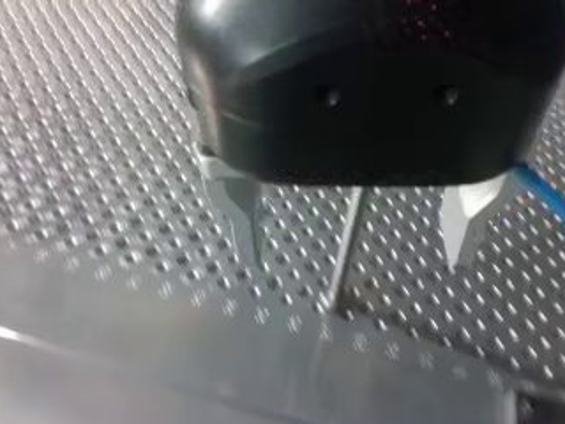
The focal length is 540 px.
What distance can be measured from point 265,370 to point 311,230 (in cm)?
11.2

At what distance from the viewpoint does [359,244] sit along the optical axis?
0.37 m

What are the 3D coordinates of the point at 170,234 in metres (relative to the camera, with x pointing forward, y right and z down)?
(0.360, -0.074, 0.015)

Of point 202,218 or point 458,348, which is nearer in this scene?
point 458,348

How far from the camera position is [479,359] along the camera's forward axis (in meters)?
0.31

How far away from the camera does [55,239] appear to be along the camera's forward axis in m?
0.35

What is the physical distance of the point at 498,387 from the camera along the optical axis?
0.30 metres

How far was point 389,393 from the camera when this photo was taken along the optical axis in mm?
291

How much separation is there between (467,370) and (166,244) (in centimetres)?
20.1

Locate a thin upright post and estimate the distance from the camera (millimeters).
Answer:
(336, 283), 317 millimeters

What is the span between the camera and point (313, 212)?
38.8cm

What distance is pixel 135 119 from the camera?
1.457ft

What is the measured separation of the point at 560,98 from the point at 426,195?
0.779 feet

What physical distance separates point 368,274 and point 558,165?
0.23 meters

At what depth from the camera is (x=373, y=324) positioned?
1.057 feet

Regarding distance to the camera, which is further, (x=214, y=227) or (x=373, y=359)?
(x=214, y=227)

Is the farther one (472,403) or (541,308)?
(541,308)

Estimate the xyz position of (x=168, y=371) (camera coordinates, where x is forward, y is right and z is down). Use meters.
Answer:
(0.290, -0.061, 0.086)
